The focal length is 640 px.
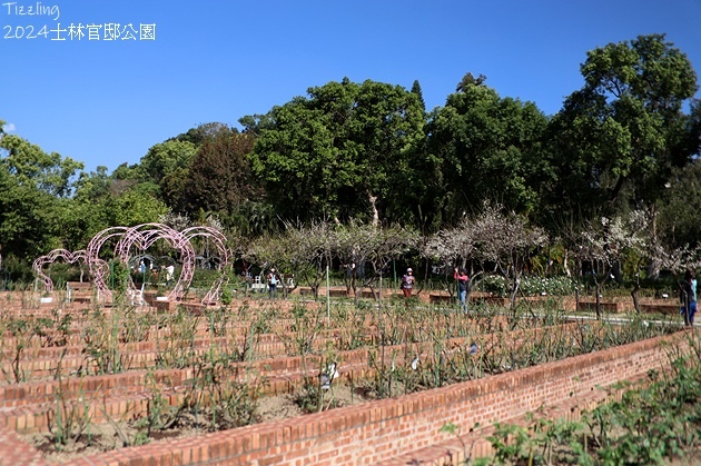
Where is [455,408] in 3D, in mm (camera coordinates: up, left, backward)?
(-1638, -980, -6003)

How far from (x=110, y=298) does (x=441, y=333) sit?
456 inches

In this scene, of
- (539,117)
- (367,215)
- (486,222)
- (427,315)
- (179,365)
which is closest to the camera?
(179,365)

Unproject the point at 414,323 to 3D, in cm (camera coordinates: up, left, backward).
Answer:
(-148, -105, -1057)

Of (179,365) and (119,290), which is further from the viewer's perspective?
(119,290)

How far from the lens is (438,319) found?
35.4 feet

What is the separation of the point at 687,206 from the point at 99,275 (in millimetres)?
33175

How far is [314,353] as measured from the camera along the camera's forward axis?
8219 mm

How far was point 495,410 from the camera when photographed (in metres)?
6.52

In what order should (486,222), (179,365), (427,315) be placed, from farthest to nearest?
(486,222) → (427,315) → (179,365)

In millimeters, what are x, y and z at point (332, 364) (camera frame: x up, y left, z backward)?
(-1355, 189, -6649)

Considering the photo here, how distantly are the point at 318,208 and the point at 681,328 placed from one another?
2598 centimetres

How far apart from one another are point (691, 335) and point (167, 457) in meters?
9.76

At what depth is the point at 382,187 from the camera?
115 feet

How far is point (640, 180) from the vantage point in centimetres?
2694

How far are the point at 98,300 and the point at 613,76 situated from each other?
809 inches

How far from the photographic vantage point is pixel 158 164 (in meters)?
66.7

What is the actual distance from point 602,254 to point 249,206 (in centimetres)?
2724

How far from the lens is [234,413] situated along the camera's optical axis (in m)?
5.55

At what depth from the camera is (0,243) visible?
28.5m

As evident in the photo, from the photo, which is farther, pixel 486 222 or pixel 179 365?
pixel 486 222

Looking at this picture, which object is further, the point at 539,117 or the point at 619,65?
the point at 539,117

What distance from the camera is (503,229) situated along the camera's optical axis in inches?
887
